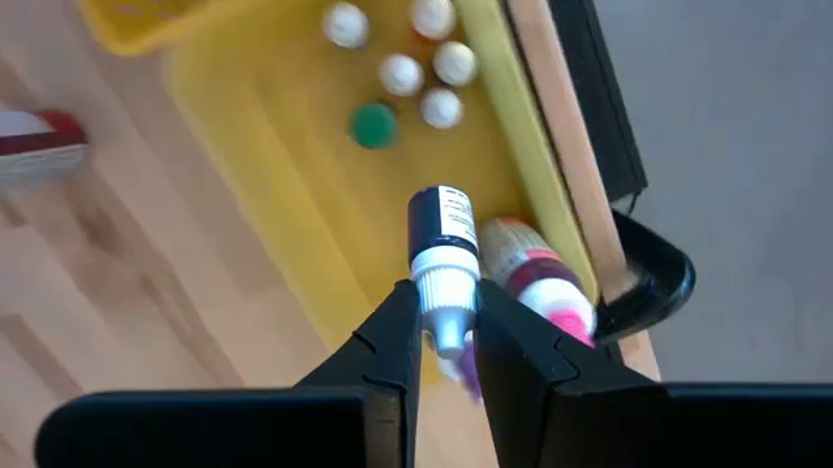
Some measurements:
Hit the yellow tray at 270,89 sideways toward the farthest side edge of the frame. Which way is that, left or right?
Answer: right
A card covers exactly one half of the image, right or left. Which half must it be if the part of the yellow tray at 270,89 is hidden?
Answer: left
